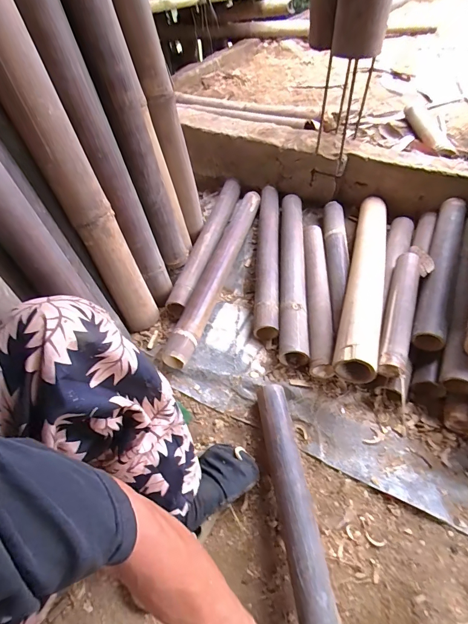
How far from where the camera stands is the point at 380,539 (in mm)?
572

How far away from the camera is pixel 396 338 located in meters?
0.697

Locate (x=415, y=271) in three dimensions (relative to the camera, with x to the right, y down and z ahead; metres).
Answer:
(0.425, -0.094, 0.793)

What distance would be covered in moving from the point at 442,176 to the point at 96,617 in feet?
4.000

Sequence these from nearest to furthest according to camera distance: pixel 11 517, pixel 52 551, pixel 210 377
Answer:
pixel 11 517
pixel 52 551
pixel 210 377

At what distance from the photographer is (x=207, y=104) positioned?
1328 millimetres

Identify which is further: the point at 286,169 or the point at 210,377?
the point at 286,169

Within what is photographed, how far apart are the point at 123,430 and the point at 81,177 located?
1.489 ft

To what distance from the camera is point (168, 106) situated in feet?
2.663

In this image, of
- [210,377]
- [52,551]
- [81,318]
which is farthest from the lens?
[210,377]

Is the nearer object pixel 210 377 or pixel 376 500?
pixel 376 500

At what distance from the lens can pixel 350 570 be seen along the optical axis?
552 mm

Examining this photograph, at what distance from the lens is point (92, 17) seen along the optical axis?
573mm

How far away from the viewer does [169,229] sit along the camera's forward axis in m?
0.845

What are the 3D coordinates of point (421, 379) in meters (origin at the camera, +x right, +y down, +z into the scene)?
(0.385, 0.139, 0.697)

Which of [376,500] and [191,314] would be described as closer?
[376,500]

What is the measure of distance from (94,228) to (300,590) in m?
0.692

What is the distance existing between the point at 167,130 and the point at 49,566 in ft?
2.954

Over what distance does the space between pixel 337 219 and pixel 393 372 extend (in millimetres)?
517

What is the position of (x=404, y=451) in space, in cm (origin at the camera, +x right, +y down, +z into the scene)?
(33.0, 26.9, 65.4)

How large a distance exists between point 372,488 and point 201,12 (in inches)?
73.73

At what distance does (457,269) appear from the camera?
0.785 metres

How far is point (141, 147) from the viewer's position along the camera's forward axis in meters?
0.704
